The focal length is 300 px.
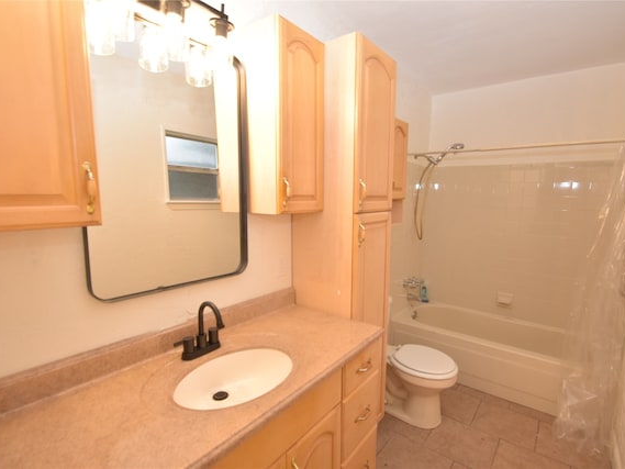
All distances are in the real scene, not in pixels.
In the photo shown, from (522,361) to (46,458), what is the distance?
8.42 feet

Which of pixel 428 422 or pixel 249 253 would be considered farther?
pixel 428 422

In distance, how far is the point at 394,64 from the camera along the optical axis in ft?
5.01

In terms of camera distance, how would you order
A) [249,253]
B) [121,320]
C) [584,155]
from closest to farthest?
1. [121,320]
2. [249,253]
3. [584,155]

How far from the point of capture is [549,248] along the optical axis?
8.19 feet

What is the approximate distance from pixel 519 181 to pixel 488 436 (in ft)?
6.62

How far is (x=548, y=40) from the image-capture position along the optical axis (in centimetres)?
194

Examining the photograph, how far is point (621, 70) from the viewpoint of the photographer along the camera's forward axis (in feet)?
7.18

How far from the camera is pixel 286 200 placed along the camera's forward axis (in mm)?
1235

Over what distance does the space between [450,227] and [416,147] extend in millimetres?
861

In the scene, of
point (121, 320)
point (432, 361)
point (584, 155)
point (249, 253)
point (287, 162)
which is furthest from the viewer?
point (584, 155)

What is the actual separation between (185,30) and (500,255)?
288 centimetres

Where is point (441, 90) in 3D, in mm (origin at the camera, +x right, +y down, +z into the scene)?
(1231, -1375, 2848)

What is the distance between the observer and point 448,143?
115 inches

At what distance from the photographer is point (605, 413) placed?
175 cm

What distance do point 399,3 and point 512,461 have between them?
265 cm

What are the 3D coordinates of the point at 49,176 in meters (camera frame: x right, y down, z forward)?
(-0.56, -0.12, 0.67)

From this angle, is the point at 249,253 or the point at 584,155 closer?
the point at 249,253

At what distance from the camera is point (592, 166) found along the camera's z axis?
230cm

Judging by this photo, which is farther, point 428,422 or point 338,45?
point 428,422

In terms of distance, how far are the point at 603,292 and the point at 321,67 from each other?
2071mm

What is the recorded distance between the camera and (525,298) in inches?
104

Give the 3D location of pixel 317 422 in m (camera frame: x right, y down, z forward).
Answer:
(0.02, 0.65, 1.05)
